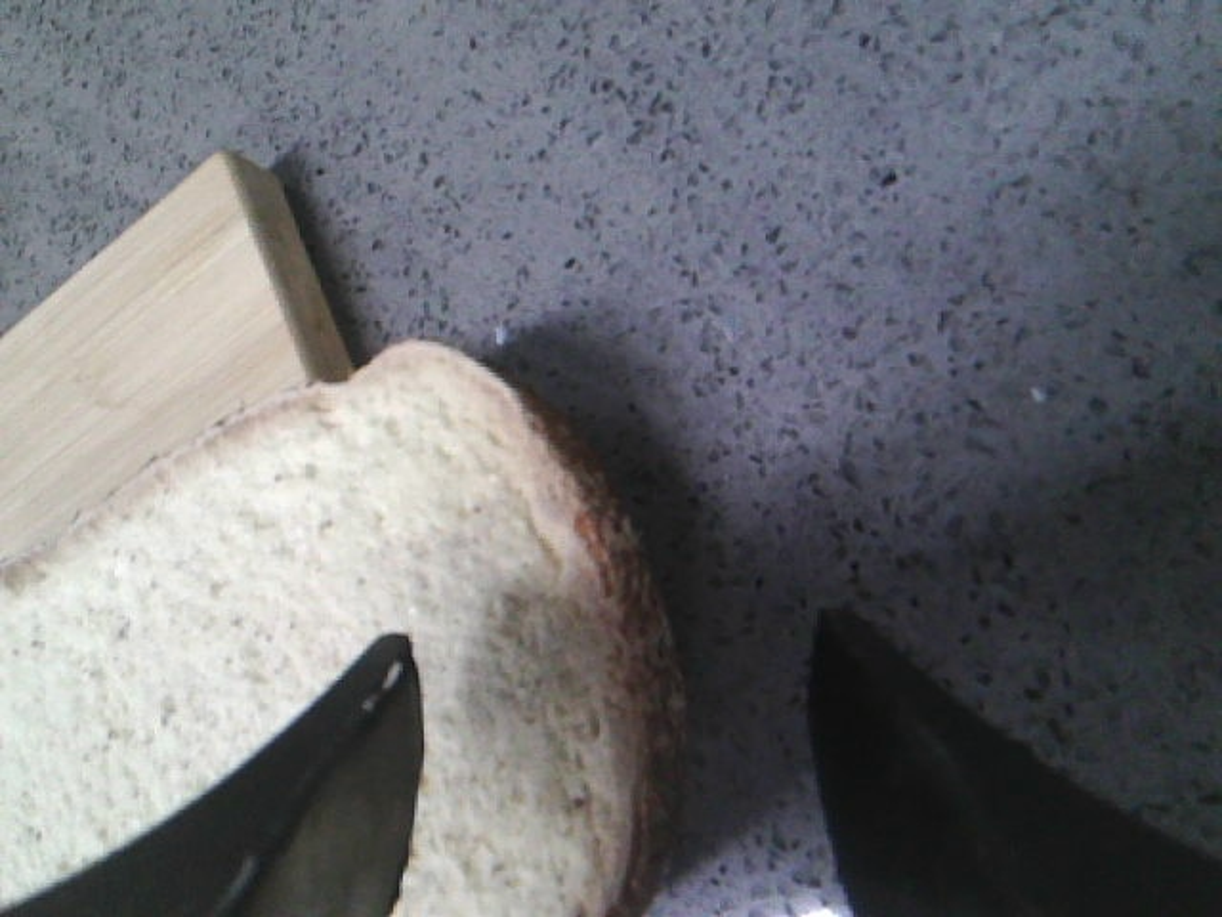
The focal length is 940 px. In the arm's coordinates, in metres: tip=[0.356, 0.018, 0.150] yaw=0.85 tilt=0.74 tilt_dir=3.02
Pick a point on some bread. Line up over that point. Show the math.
Bread: pixel (396, 497)
Spot straight below the gripper: (688, 689)
Error right in the image ~ -0.045 m
Error up in the image ~ 0.031 m
Image right, in the arm's axes = (cos(yaw), sin(yaw)) = (cos(0.85), sin(0.85)) = (0.660, 0.751)
Image up, in the arm's axes = (-sin(yaw), cos(yaw)) = (-0.751, 0.660)
Move = error right * image right + error up * image up = -0.045 * (0.660, 0.751) + 0.031 * (-0.751, 0.660) = (-0.053, -0.013) m
Target = tip + move = (0.356, 0.018) + (-0.053, -0.013) = (0.303, 0.005) m
Length of the move = sqrt((-0.053)**2 + (-0.013)**2) = 0.055 m
Lined up before moving (within 0.02 m)? 0.055 >= 0.02, so no
